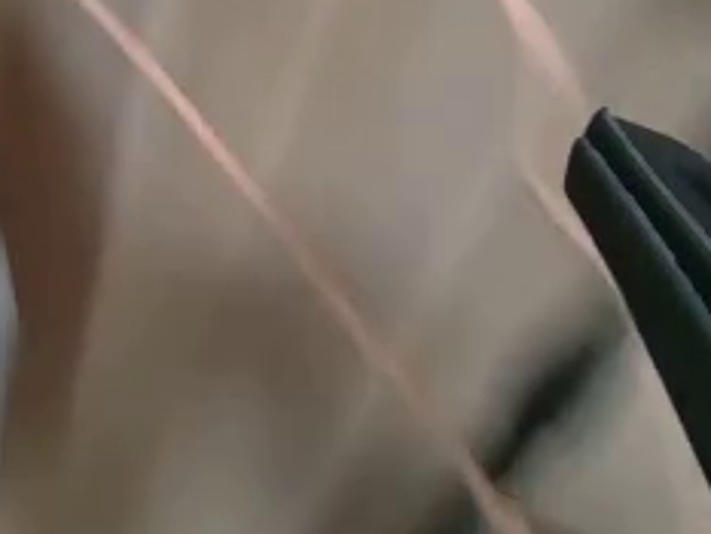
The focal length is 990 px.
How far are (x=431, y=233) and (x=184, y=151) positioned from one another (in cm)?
18.4

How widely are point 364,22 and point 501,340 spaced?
30.3 cm

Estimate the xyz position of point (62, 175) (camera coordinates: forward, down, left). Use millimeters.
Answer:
(658, -62, 200)

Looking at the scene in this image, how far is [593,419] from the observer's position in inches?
34.53

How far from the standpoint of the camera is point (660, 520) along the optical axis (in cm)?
98.4

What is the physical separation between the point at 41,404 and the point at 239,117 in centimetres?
36.3

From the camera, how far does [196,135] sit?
63.2 centimetres

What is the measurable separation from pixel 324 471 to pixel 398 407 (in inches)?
4.64

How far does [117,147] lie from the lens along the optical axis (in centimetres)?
63.6

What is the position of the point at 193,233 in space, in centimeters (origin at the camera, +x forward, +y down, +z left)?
(69.8, -2.3, 11.5)

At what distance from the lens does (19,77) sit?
597 millimetres

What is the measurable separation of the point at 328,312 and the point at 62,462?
1.032 feet

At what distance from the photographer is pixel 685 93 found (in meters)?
0.649

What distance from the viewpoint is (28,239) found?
70.0 cm

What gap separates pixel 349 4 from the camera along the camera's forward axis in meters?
0.577

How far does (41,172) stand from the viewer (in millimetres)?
657

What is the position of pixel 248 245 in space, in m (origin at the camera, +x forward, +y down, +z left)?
(0.718, -0.015, 0.078)

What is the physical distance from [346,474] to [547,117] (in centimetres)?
41.1
